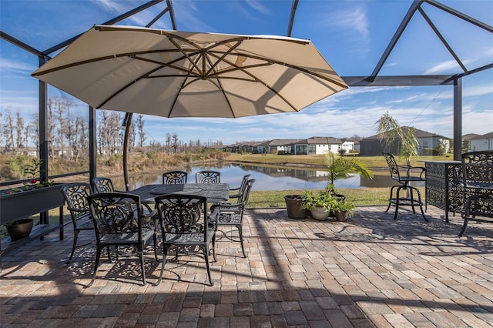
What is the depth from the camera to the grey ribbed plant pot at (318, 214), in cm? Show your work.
Opposite edges: (310, 212), (330, 212)
Physical span across the view ≈ 35.8 cm
Apparent span = 330 − 310 = 20 px
Focal length ≈ 260 px
Distance from the camera = focal length × physical span / apparent span = 260 × 35.8 / 20 = 465.4 cm
